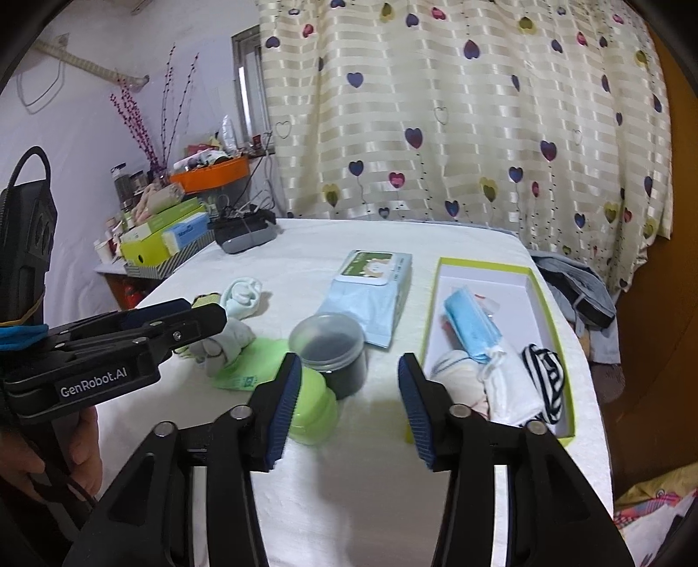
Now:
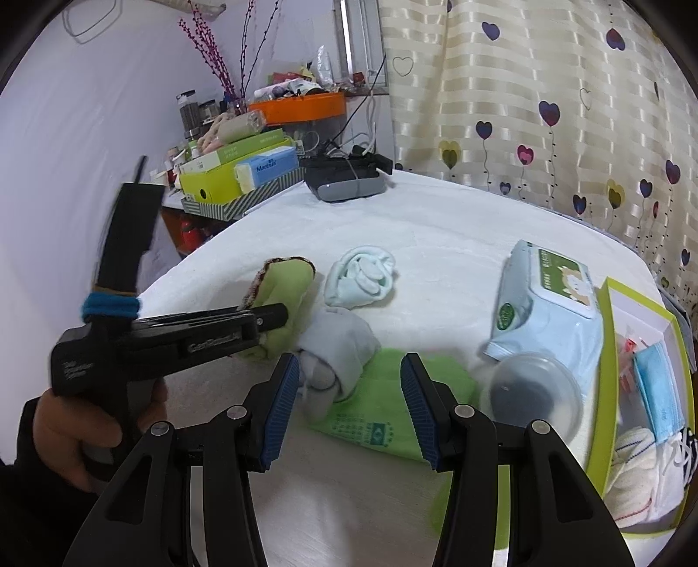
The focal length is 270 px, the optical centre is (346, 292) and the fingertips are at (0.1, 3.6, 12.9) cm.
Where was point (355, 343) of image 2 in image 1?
[233, 332]
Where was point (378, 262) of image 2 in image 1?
[249, 286]
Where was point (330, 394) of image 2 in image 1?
[219, 359]
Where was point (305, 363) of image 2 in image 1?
[203, 344]
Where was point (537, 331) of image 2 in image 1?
[335, 301]
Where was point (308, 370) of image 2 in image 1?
[206, 347]
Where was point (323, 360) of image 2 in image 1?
[211, 340]
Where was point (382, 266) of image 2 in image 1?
[252, 288]
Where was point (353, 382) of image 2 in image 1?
[234, 355]
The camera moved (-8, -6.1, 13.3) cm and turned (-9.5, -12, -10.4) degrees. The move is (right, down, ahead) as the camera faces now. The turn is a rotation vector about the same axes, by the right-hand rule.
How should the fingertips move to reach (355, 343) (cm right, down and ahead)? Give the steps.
Same point in image 1: (233, 332)
Lens distortion: small
Without the rotation = (233, 332) rotated by (9.5, 12, 10.4) degrees = (294, 271)
Disparity in y = 271 - 343 = -72 px
Pixels from centre = 271 - 292 = -21 px
Depth = (focal length · move down - pixels from centre · move ahead) / disparity = (270 · (-6.1) - (-21) · 13.3) / (-72) = (-1647 - (-279.3)) / (-72) = -1367.7 / (-72) = 19.0 cm
Right of the camera = (x - centre x) · depth / focal length = (355 - 346) · 19.0 / 270 = 0.6 cm
Down from the camera = (y - centre y) · depth / focal length = (343 - 292) · 19.0 / 270 = 3.6 cm
Offset = (right, down, depth) - fingertips = (0.6, 3.6, 19.0) - (0.1, 3.6, 12.9) = (0.5, 0.0, 6.1) cm
Between the fingers? no
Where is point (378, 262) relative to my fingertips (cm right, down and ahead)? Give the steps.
Same point in image 1: (249, 286)
Lens distortion: too large to triangulate
Estimated depth ≈ 24.2 cm
Right of the camera = (x - centre x) · depth / focal length = (378 - 346) · 24.2 / 270 = 2.9 cm
Down from the camera = (y - centre y) · depth / focal length = (262 - 292) · 24.2 / 270 = -2.7 cm
Offset = (right, down, depth) - fingertips = (2.9, -2.7, 24.2) - (0.1, 3.6, 12.9) = (2.8, -6.3, 11.3) cm
Between the fingers? no
